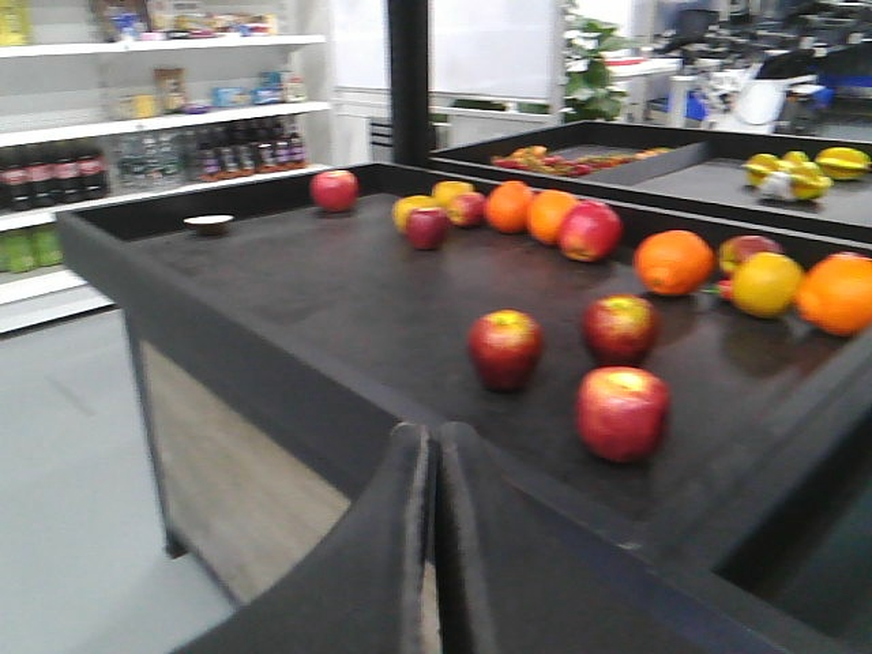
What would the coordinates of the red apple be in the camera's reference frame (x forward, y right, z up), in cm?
(105.9, 25.0, 12.6)

